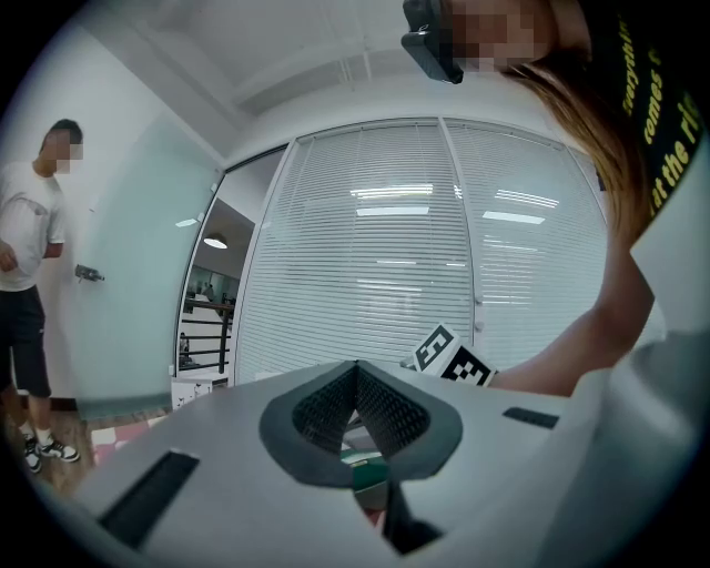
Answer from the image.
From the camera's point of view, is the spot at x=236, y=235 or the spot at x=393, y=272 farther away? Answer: the spot at x=236, y=235
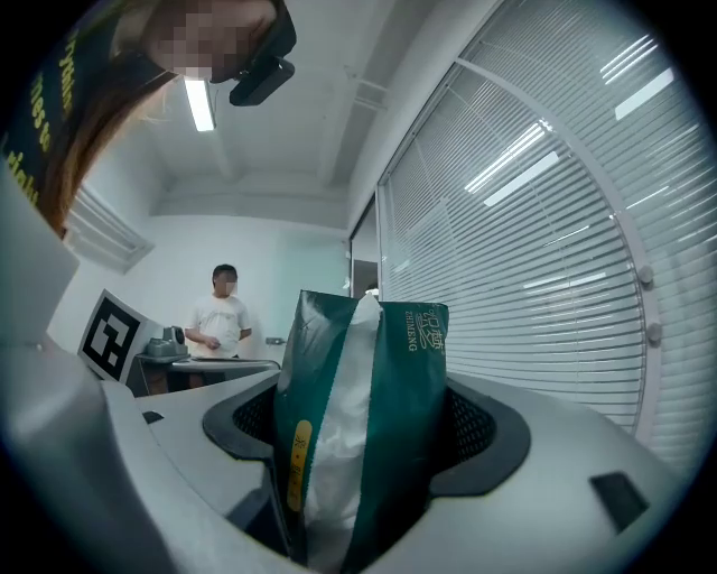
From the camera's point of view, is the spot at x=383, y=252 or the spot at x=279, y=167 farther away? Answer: the spot at x=279, y=167
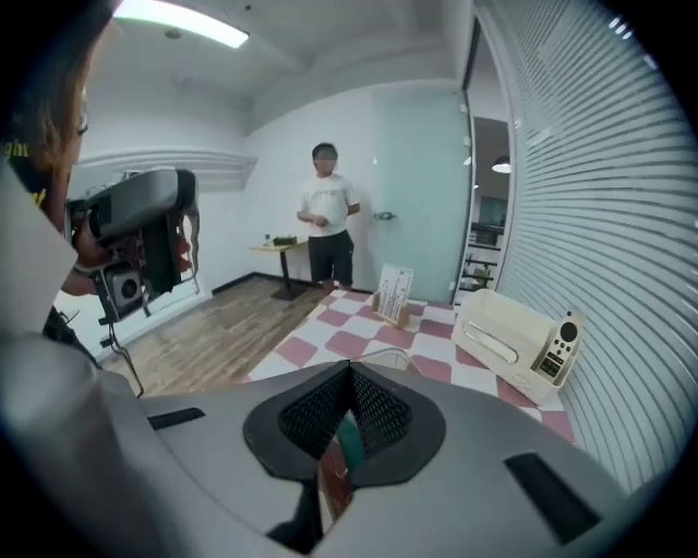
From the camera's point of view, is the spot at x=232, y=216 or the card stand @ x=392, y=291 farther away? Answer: the spot at x=232, y=216
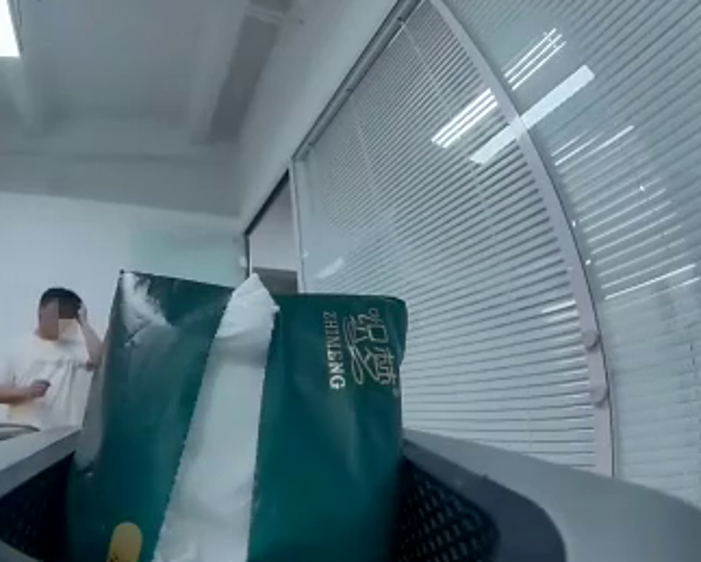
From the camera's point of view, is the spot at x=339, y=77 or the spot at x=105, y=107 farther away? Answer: the spot at x=105, y=107
